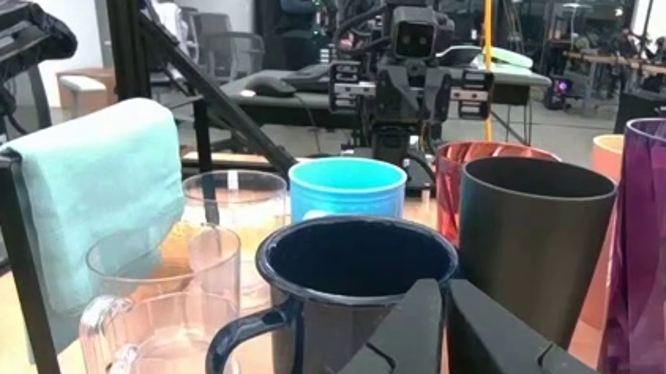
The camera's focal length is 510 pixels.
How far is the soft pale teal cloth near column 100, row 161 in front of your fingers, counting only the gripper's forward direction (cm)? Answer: roughly 15.3 cm
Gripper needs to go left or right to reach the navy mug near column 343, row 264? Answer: left
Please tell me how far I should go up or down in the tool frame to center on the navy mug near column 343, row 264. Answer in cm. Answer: down: 8.2 cm
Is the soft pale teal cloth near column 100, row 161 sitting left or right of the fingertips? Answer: left
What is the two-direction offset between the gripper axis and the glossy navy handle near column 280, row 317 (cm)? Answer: left: 6.5 cm, down: 7.0 cm
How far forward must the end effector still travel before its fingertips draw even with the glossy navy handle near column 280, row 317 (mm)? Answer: roughly 103 mm
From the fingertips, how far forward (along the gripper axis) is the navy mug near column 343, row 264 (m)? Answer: roughly 0.181 m
